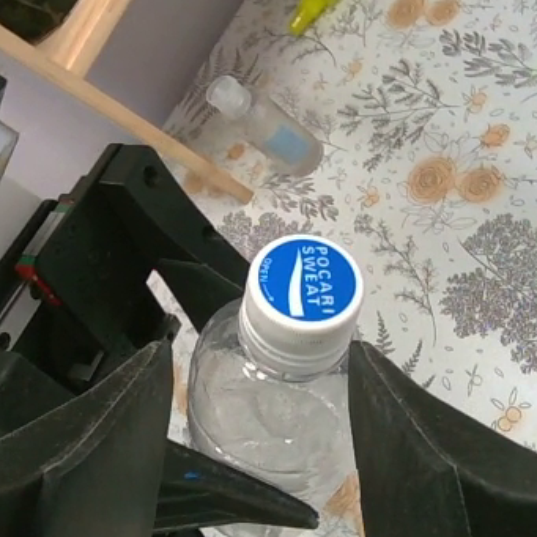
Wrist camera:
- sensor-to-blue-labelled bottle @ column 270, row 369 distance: 0.171 m
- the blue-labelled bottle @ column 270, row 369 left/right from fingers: right by 0.003 m
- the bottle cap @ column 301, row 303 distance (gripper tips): 0.017 m
